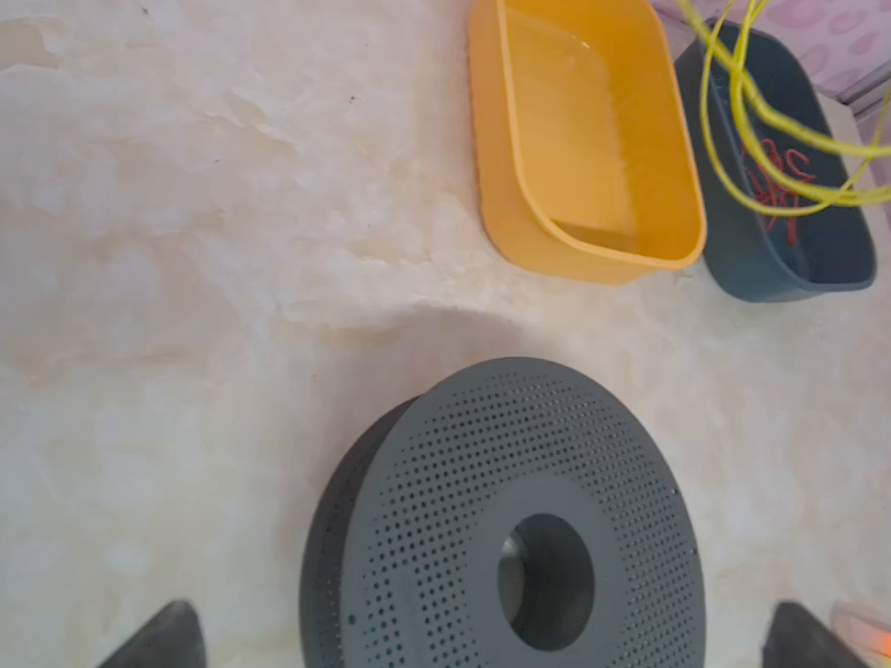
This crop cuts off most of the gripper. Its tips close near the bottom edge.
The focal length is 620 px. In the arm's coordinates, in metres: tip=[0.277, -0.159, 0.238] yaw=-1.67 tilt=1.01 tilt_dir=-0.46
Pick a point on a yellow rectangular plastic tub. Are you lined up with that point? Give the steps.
Yellow rectangular plastic tub: pixel (583, 141)
Going straight down, the gripper lands at: (210, 619)
Gap right in the image ≈ 0.227 m
Gap up in the image ≈ 0.323 m
Image right, in the arm's axes = (cos(yaw), sin(yaw)) = (cos(-1.67), sin(-1.67)) = (-0.099, -0.995)
Image up, in the arm's axes = (-sin(yaw), cos(yaw)) = (0.995, -0.099)
Move = gap right × image right + gap up × image up = 0.227 × (-0.099, -0.995) + 0.323 × (0.995, -0.099) = (0.299, -0.258) m
Target = tip + move = (0.277, -0.159) + (0.299, -0.258) = (0.576, -0.417) m
Length of the move = √(0.299² + (-0.258)²) = 0.395 m
Lined up (within 0.02 m)? 0.395 ≥ 0.02, so no
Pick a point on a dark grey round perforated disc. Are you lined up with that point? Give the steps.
Dark grey round perforated disc: pixel (478, 509)
Going straight down, the gripper lands at: (210, 619)
Gap right in the image ≈ 0.096 m
Gap up in the image ≈ 0.042 m
Image right, in the arm's axes = (cos(yaw), sin(yaw)) = (cos(-1.67), sin(-1.67)) = (-0.099, -0.995)
Image up, in the arm's axes = (-sin(yaw), cos(yaw)) = (0.995, -0.099)
Move = gap right × image right + gap up × image up = 0.096 × (-0.099, -0.995) + 0.042 × (0.995, -0.099) = (0.032, -0.100) m
Target = tip + move = (0.277, -0.159) + (0.032, -0.100) = (0.309, -0.259) m
Length of the move = √(0.032² + (-0.100)²) = 0.105 m
Lined up (within 0.02 m)? 0.105 ≥ 0.02, so no
